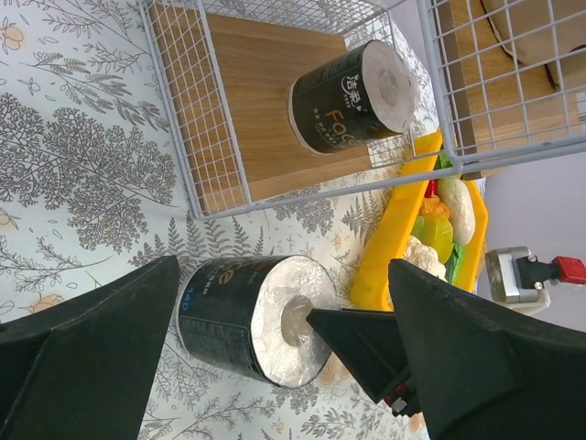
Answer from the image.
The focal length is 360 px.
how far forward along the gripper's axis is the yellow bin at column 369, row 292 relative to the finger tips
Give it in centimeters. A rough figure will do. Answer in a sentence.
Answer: Counting only the direction the gripper points, the yellow bin at column 369, row 292 is ahead of the jaw tips by 14 cm.
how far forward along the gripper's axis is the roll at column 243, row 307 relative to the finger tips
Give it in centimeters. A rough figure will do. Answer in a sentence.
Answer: Counting only the direction the gripper points, the roll at column 243, row 307 is ahead of the jaw tips by 3 cm.
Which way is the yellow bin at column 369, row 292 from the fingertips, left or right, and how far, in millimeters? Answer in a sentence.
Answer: The off-center distance of the yellow bin at column 369, row 292 from the gripper centerline is 106 mm to the right.
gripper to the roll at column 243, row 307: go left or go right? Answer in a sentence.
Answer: With the gripper as reference, the roll at column 243, row 307 sits to the left.
